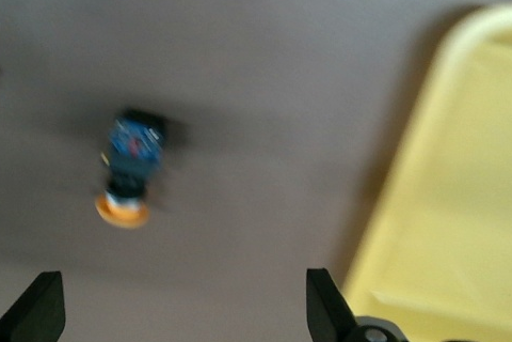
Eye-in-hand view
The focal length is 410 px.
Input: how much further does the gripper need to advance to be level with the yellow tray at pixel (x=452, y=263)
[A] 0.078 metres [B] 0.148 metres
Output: B
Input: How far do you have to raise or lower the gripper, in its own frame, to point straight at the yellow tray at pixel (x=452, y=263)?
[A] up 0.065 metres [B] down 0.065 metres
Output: B
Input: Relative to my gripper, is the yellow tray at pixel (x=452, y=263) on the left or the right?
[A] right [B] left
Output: A
